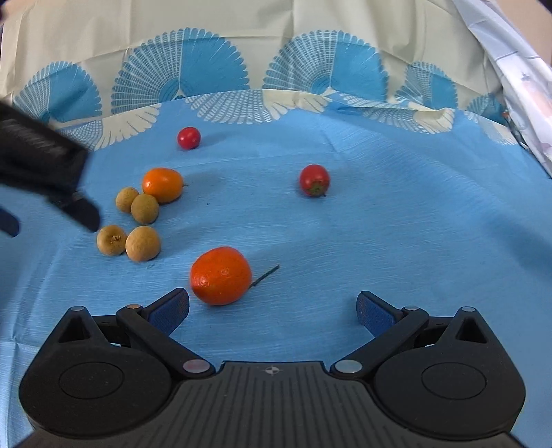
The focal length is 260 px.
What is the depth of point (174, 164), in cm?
26.7
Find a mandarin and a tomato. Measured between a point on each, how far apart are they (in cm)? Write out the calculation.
Mandarin: pixel (221, 276), depth ≈ 13.5 cm
Tomato: pixel (314, 180), depth ≈ 22.3 cm
Difference in the image plane ≈ 9.4 cm
Depth difference = 22.3 - 13.5 = 8.8 cm
Straight-line distance = sqrt(difference in the image plane^2 + depth difference^2) = sqrt(9.4^2 + 8.8^2) = 12.9 cm
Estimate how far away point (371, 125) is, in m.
0.364
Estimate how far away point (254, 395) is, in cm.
4.5
